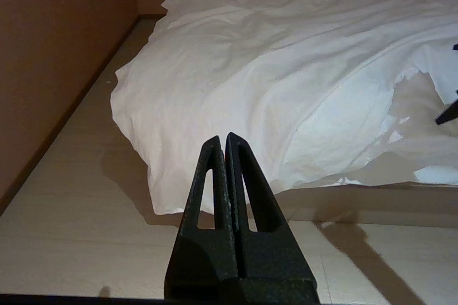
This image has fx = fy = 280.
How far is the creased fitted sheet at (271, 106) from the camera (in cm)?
60.9
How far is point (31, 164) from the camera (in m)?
1.247
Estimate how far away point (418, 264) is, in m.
0.892
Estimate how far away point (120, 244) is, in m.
0.985
